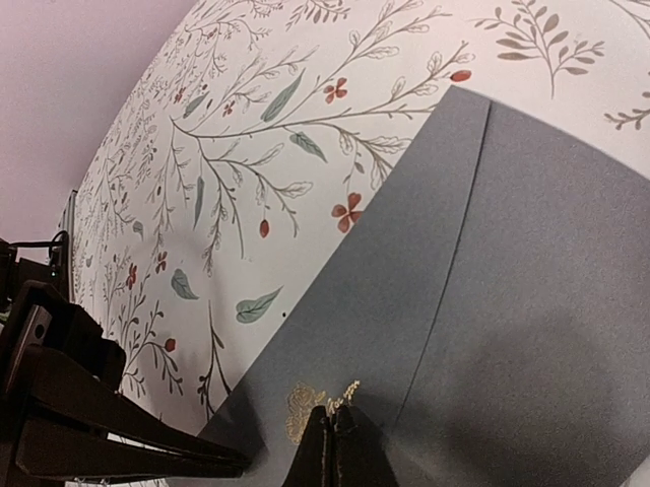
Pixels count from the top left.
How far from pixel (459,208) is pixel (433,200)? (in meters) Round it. Around 0.01 meters, point to point.
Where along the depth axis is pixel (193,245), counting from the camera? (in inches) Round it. About 7 inches from the camera.
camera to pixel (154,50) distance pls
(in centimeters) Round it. 43 centimeters or so.
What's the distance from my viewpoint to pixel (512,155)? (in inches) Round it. Approximately 4 inches.
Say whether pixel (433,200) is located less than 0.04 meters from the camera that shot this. Nope.
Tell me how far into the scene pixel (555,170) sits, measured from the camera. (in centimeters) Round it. Maybe 8 centimeters.
